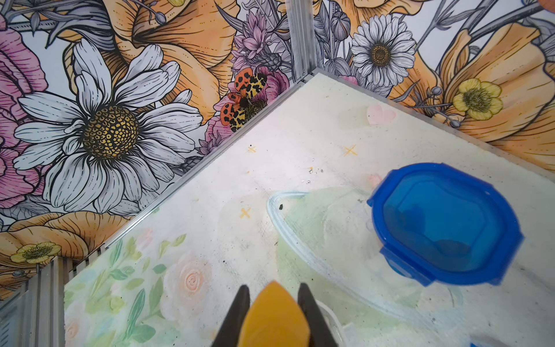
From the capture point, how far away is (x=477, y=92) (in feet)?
0.927

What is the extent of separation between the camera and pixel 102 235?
43.5 centimetres

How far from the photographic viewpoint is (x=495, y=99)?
27.2 cm

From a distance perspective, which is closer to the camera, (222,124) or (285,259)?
(285,259)

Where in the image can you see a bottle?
(274, 318)

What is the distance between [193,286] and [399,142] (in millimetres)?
407

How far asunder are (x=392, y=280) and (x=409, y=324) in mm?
44

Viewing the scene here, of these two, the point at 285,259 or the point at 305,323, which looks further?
the point at 285,259

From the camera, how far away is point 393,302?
9.31 inches

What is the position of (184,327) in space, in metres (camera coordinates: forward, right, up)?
(0.285, -0.129, -0.200)

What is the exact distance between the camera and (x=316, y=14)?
408 mm

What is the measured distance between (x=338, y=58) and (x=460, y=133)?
26.9 cm

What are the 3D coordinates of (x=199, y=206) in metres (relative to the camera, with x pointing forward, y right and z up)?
(0.378, -0.141, -0.046)

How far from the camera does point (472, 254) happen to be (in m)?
0.126

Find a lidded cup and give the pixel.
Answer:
(444, 225)

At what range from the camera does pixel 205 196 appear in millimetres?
385

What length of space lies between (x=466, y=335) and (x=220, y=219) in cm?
34.7

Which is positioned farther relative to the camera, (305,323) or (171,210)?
(171,210)

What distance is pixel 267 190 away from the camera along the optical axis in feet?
1.163
